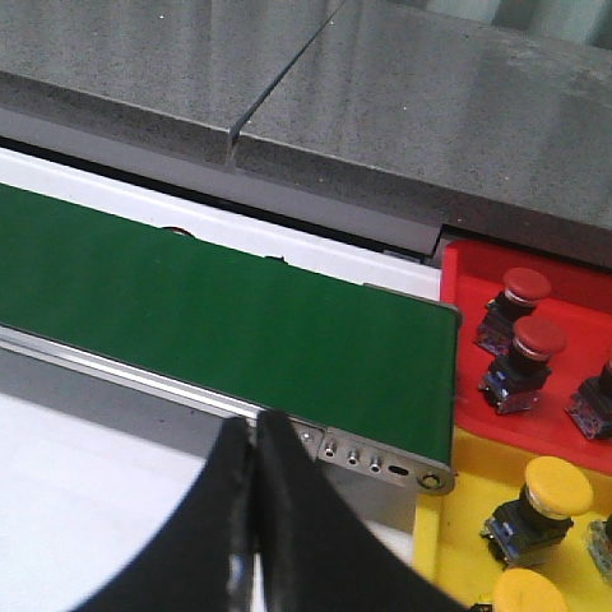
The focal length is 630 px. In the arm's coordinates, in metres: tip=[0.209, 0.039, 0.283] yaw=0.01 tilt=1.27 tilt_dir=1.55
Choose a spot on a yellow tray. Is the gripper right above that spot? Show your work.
Yellow tray: pixel (453, 557)
Where the gripper would land: below the image
Gap right in the image ≈ 0.149 m
Gap up in the image ≈ 0.142 m
Image right, in the arm's axes = (cos(yaw), sin(yaw)) = (cos(0.01), sin(0.01)) = (1.000, 0.010)
Image up, in the arm's axes = (-sin(yaw), cos(yaw)) = (-0.010, 1.000)
Move = gap right × image right + gap up × image up = 0.149 × (1.000, 0.010) + 0.142 × (-0.010, 1.000) = (0.148, 0.143) m
Target = tip + move = (0.209, 0.039) + (0.148, 0.143) = (0.357, 0.182) m
Distance to move = √(0.148² + 0.143²) = 0.206 m
Lined up (within 0.02 m)? 0.206 ≥ 0.02, so no
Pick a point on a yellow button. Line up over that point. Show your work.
Yellow button: pixel (557, 483)
Where the gripper would land: below the image
Gap right in the image ≈ 0.188 m
Gap up in the image ≈ 0.146 m
Image right, in the arm's axes = (cos(yaw), sin(yaw)) = (cos(0.01), sin(0.01)) = (1.000, 0.010)
Image up, in the arm's axes = (-sin(yaw), cos(yaw)) = (-0.010, 1.000)
Move = gap right × image right + gap up × image up = 0.188 × (1.000, 0.010) + 0.146 × (-0.010, 1.000) = (0.187, 0.148) m
Target = tip + move = (0.209, 0.039) + (0.187, 0.148) = (0.396, 0.187) m
Distance to move = √(0.187² + 0.148²) = 0.238 m
Already lined up (within 0.02 m)? 0.238 ≥ 0.02, so no
